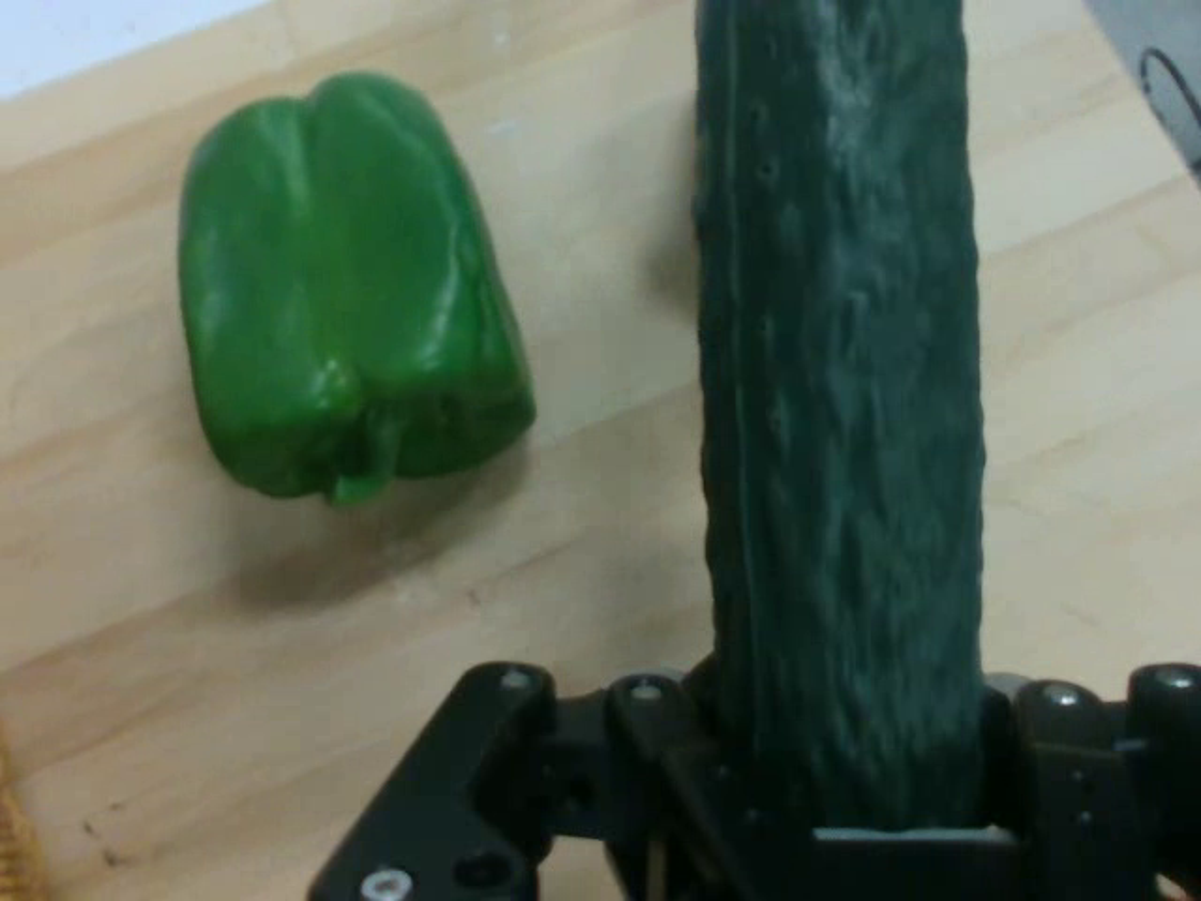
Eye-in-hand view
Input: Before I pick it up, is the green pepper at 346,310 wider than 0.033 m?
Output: Yep.
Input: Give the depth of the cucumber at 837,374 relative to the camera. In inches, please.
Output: 4.9 in.
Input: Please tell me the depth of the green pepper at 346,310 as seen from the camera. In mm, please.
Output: 221 mm.
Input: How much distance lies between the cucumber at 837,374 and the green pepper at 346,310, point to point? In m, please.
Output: 0.125 m.
